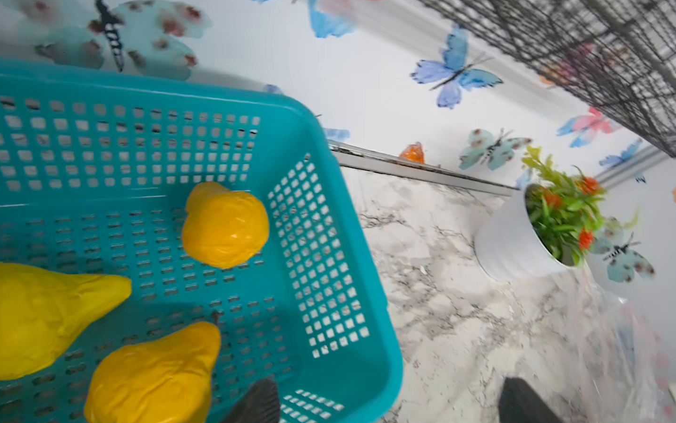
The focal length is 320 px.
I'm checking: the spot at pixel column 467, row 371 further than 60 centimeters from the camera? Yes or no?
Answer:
No
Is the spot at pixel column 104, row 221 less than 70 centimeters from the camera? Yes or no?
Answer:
Yes
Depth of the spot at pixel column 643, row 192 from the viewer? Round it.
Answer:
61 centimeters
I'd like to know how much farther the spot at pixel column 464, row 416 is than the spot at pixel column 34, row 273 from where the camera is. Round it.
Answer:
13 centimeters
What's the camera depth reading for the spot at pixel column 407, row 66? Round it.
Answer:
38 centimeters
